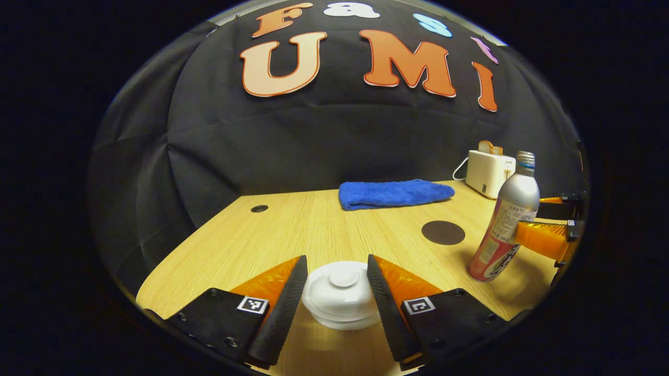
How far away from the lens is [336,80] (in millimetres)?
412

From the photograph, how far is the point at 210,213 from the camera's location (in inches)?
21.48

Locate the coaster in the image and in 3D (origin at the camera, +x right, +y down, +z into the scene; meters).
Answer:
(443, 232), at (0.224, 0.098, 0.284)

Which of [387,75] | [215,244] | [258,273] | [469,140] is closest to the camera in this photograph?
[258,273]

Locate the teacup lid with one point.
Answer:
(342, 292)

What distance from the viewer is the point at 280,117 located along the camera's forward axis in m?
0.46

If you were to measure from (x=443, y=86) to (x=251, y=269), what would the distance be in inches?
30.72

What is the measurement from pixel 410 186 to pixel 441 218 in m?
0.18

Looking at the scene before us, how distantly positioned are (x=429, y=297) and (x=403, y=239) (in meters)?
0.24

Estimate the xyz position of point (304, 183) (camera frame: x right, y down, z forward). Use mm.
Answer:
(-107, -31, 575)

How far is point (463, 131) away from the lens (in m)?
0.47

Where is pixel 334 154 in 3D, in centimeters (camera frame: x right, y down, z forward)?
(-0.2, -13.5, 53.1)

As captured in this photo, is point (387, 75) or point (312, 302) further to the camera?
point (387, 75)

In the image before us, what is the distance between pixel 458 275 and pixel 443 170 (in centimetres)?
51.8

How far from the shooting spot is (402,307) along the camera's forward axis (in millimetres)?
65

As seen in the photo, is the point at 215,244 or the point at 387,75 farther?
the point at 387,75

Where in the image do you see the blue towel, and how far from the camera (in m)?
(393, 193), 0.461 m

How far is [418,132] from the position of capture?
484mm

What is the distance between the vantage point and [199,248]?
0.844 feet

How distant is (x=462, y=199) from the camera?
415mm
